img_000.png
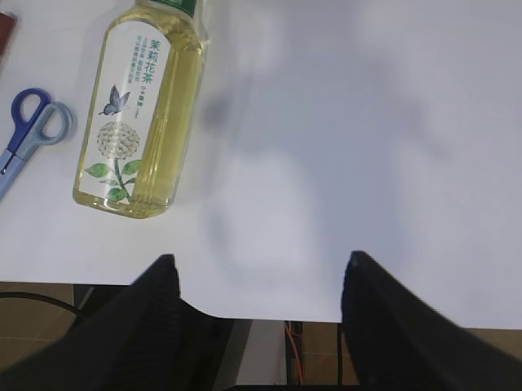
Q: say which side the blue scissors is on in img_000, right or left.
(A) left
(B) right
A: (A) left
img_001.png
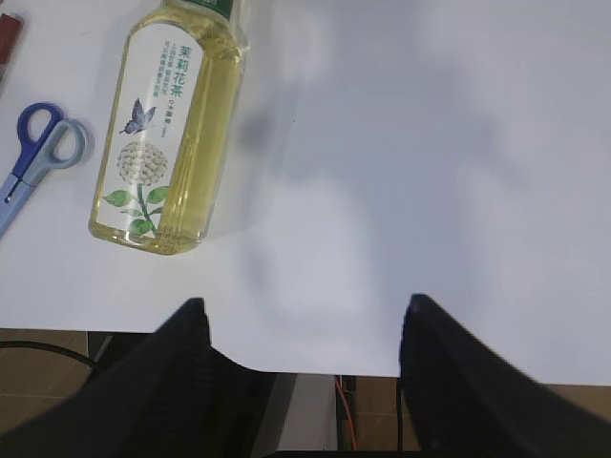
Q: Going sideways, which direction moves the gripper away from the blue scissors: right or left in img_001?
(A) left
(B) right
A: (B) right
